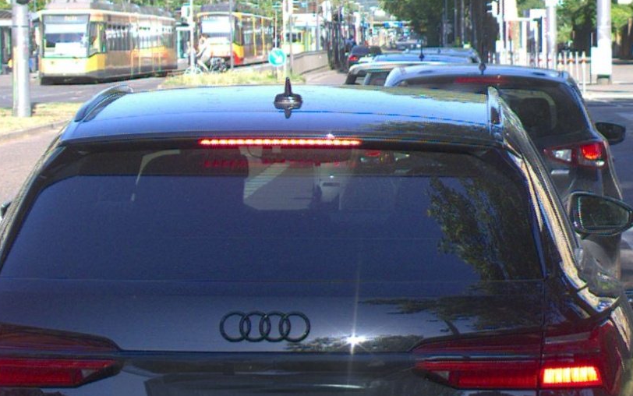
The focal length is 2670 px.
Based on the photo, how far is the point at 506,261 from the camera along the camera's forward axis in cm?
602

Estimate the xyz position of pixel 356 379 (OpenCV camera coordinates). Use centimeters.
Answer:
(9, 39, 577)

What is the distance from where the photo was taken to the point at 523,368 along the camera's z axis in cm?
599

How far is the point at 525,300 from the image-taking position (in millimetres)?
6005

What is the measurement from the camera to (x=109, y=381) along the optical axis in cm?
596

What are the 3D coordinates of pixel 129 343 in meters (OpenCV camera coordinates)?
(-0.42, 0.32, 5.96)

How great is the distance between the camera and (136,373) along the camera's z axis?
601 centimetres

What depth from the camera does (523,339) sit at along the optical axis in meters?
5.95

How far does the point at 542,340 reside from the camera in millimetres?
5947

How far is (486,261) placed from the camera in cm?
601

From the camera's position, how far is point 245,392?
19.5 feet

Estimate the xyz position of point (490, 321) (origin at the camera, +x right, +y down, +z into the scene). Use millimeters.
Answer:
(389, 273, 5962)
